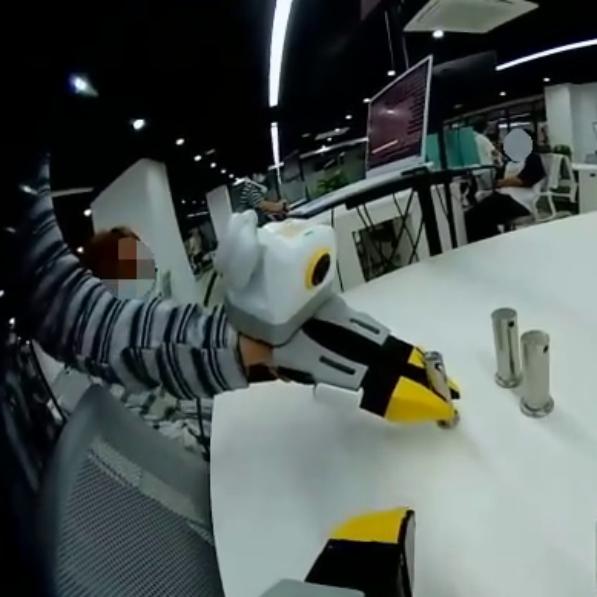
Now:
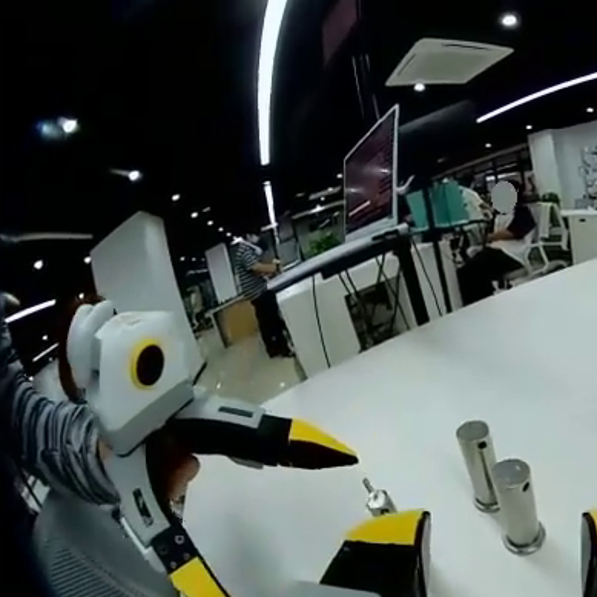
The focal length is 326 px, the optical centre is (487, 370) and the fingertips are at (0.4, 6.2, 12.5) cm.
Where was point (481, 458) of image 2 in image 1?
[508, 337]
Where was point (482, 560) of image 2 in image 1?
[502, 423]
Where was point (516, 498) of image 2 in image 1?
[536, 361]
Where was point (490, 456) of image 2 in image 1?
[514, 336]
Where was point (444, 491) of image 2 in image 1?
[471, 373]
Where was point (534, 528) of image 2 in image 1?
[546, 395]
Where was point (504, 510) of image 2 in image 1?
[523, 381]
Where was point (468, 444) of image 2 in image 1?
[500, 323]
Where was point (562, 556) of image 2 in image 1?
[567, 423]
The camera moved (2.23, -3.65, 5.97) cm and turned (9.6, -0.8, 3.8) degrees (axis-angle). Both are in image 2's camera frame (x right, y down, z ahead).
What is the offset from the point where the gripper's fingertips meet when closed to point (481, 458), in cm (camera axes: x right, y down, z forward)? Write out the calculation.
Same point in image 1: (508, 337)
Lens distortion: small
With the camera's turn undone = (508, 337) rotated by (-9.6, 0.8, -3.8) degrees = (512, 390)
Shift in y = 390 - 458 = -68 px
Pixels from centre = 390 - 370 = 20 px
Depth = (focal length * move down - pixels from centre * move ahead) / shift = (326 * (-3.65) - 20 * 5.97) / (-68) = (-1189.9 - 119.4) / (-68) = -1309.3 / (-68) = 19.3 cm
Right of the camera ~ -0.4 cm
Down from the camera ~ 5.4 cm
From the fingertips = (right, down, depth) - fingertips = (-0.4, 5.4, 19.3) - (0.4, 6.2, 12.5) = (-0.8, -0.8, 6.8) cm
Between the fingers? no
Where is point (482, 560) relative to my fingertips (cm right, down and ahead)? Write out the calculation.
Same point in image 1: (502, 423)
Lens distortion: too large to triangulate
Depth by eye ~ 17.3 cm
Right of the camera ~ -0.3 cm
Down from the camera ~ 11.6 cm
From the fingertips = (right, down, depth) - fingertips = (-0.3, 11.6, 17.3) - (0.4, 6.2, 12.5) = (-0.7, 5.4, 4.8) cm
Between the fingers? no
